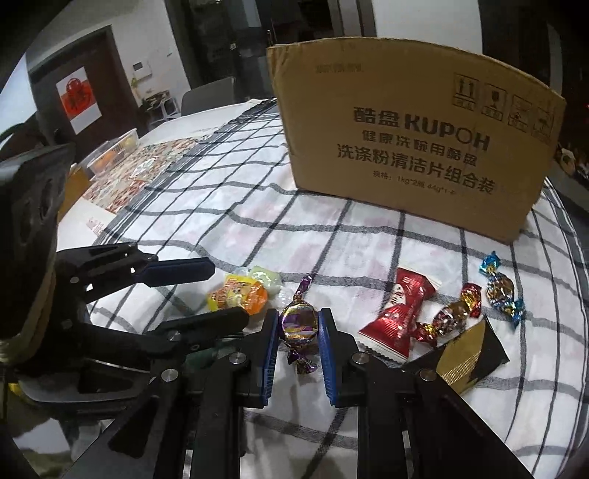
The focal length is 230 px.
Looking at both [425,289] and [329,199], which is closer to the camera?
[425,289]

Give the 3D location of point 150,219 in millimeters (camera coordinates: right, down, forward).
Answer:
(-205, -48, 266)

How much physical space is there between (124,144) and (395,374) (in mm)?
981

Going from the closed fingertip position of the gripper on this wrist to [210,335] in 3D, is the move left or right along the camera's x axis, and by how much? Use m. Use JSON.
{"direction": "left", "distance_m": 0.046}

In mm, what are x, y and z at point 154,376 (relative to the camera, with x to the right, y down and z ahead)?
(-52, 45, 62)

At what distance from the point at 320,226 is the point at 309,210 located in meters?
0.025

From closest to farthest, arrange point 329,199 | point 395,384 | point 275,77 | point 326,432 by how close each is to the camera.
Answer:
point 395,384, point 326,432, point 275,77, point 329,199

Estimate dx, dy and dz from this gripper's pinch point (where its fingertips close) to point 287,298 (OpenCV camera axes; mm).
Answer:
(-8, -5, 30)

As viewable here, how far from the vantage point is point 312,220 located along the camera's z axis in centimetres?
20.4

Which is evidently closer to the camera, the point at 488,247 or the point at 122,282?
the point at 122,282

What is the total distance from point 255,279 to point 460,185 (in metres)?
0.173

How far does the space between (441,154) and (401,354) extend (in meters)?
0.138

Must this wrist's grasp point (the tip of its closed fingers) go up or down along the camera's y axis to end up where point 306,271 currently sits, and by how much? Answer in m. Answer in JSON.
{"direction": "up", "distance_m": 0.023}

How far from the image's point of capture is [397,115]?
4.92 inches

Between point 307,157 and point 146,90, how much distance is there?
2458mm

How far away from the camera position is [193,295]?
17.3cm

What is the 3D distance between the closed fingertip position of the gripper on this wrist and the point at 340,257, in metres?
0.064

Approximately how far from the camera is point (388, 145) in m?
0.147

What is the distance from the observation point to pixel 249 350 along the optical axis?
0.276ft

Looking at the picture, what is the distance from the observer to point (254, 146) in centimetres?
34.0

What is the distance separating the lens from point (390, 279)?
0.154m

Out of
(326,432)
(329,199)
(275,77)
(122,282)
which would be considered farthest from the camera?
(329,199)

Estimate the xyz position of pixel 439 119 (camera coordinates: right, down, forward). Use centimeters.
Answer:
(9.4, -9.0, 11.0)

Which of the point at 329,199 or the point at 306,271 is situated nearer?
the point at 306,271

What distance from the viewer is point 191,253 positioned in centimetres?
19.3

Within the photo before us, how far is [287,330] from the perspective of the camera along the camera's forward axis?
112 mm

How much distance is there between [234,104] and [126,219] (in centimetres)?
61.9
